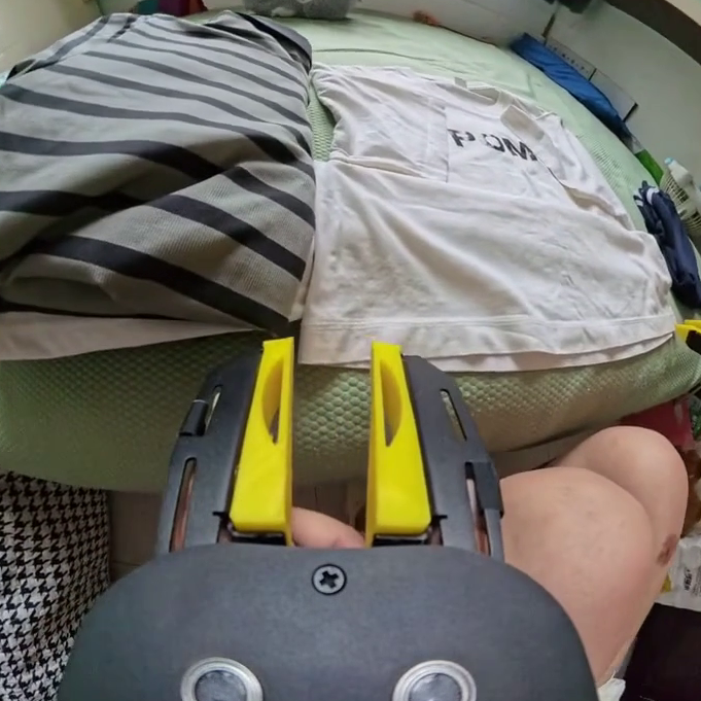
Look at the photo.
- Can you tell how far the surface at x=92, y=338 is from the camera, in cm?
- 14.0 cm
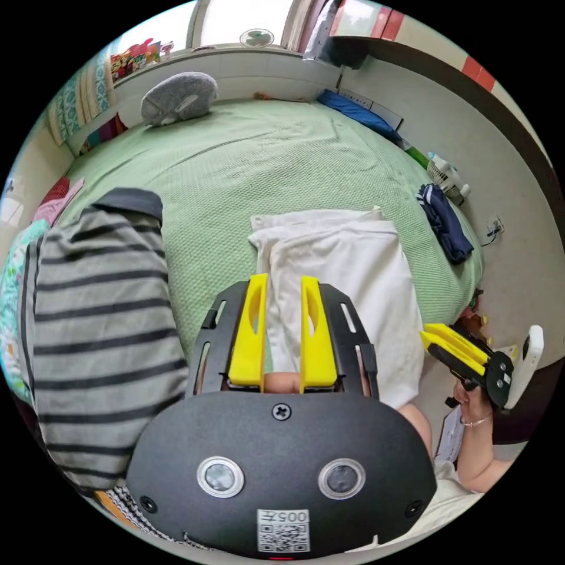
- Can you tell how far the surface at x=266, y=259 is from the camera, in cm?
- 28.4 cm
